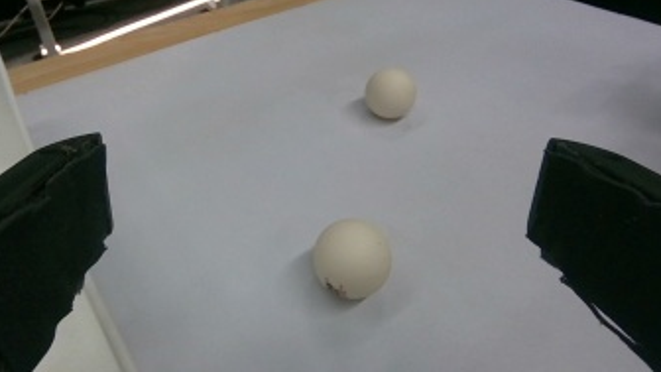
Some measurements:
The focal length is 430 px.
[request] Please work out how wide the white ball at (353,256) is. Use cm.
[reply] 3.8
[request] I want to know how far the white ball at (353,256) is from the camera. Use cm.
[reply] 20.5
